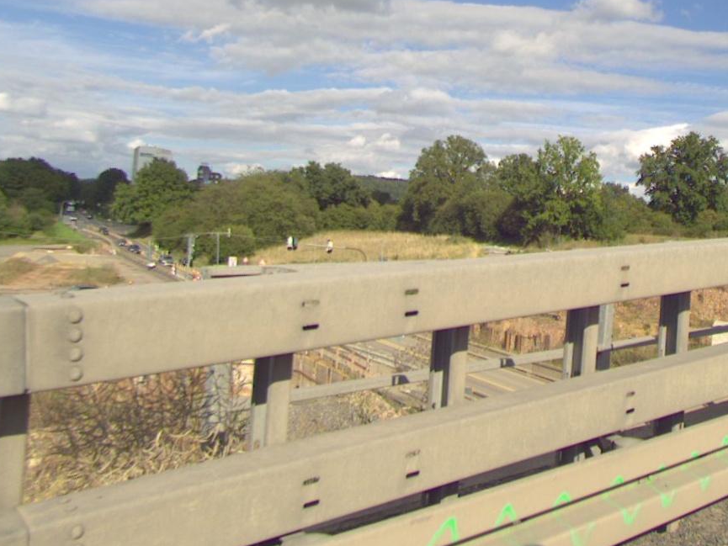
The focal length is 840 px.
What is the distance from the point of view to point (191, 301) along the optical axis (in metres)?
77.3

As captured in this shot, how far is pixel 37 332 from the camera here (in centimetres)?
5605

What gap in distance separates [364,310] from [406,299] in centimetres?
458

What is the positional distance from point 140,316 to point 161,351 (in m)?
12.7

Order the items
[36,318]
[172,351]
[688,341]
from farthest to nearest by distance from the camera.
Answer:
1. [36,318]
2. [172,351]
3. [688,341]

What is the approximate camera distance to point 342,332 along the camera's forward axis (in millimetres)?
53301

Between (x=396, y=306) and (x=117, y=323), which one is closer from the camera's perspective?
(x=117, y=323)

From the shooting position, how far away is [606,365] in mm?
42296

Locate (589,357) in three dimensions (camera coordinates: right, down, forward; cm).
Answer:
(1261, 457, 4582)

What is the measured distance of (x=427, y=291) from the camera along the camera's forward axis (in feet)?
234

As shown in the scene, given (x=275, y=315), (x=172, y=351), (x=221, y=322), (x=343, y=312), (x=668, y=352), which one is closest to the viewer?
(x=668, y=352)

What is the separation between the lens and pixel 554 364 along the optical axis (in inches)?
1784

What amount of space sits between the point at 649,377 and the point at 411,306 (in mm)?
32611

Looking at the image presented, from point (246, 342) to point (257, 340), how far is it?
713 mm

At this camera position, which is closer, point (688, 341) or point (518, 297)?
point (688, 341)

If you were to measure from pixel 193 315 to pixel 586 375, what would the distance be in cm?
3473

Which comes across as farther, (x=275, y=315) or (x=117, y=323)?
(x=275, y=315)

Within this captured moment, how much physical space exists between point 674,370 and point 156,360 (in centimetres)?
3014

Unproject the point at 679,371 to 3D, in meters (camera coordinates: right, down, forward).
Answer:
(15.52, 4.69, 39.79)

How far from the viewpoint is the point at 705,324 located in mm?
5247

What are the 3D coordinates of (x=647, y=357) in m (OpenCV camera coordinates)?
(15.17, 4.37, 43.49)

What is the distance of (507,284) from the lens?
75.2 metres

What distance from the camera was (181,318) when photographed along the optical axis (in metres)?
65.2
